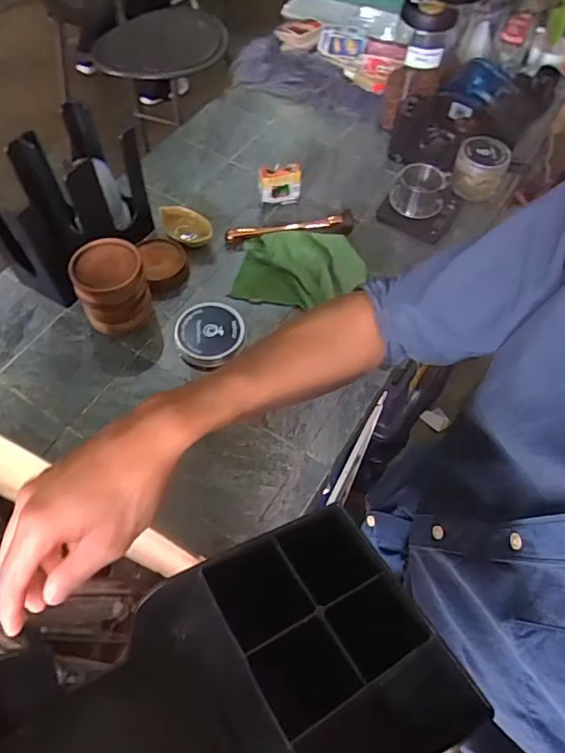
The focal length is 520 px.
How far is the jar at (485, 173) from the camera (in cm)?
95.2
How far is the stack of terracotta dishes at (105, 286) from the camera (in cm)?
76.9
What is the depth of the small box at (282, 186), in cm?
92.0
